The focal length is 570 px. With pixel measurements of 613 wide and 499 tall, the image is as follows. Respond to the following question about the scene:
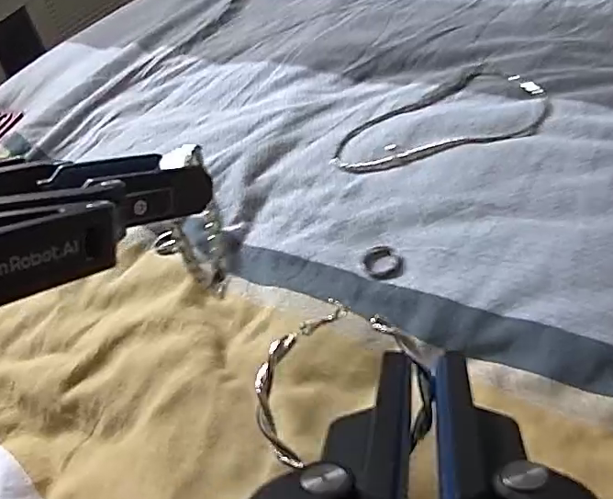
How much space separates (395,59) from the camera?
17.64 inches

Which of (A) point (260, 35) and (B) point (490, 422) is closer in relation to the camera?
(B) point (490, 422)

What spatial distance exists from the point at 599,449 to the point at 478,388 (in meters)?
0.06

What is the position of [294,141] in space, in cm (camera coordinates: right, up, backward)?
(-1.0, 7.8, -40.4)

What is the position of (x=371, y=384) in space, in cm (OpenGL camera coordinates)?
(2.8, -6.1, -24.9)

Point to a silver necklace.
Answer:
(439, 132)

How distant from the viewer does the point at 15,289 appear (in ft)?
0.42

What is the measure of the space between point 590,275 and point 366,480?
0.20 metres

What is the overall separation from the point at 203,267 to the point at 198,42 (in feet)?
1.19

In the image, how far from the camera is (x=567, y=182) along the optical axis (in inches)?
11.47

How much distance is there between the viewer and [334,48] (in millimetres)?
492

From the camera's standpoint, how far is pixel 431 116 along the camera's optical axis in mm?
376

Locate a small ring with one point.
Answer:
(383, 261)

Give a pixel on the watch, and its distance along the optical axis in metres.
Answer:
(206,237), 0.358 metres

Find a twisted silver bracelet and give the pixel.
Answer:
(266, 416)

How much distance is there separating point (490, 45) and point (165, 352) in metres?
0.34

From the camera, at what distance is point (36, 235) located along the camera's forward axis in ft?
0.43

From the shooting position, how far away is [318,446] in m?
0.23

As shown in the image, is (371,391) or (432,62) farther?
(432,62)

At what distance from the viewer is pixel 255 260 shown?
1.090 feet

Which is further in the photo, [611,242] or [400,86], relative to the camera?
[400,86]
